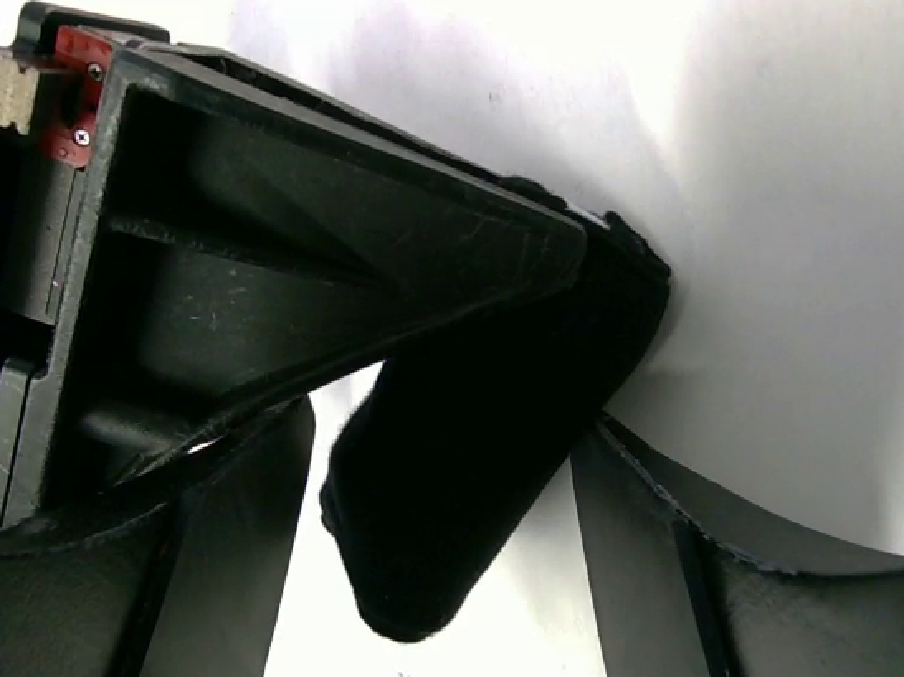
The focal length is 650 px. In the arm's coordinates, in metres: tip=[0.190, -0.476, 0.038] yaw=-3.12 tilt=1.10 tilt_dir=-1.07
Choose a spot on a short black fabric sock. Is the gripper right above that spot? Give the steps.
Short black fabric sock: pixel (475, 413)
Going straight down, the gripper lands at: (441, 416)
Error right in the picture ≈ 0.016 m
Error up in the picture ≈ 0.002 m
Picture right, in the arm's axes = (cos(yaw), sin(yaw)) = (cos(-3.12), sin(-3.12)) = (-1.000, -0.022)
Picture up, in the arm's axes = (-sin(yaw), cos(yaw)) = (0.022, -1.000)
Move = error right × picture right + error up × picture up = 0.016 × (-1.000, -0.022) + 0.002 × (0.022, -1.000) = (-0.016, -0.002) m
Target = tip + move = (0.190, -0.476) + (-0.016, -0.002) = (0.174, -0.478) m
Length of the move = √((-0.016)² + (-0.002)²) = 0.016 m
Lined up (within 0.02 m)? 0.016 < 0.02, so yes
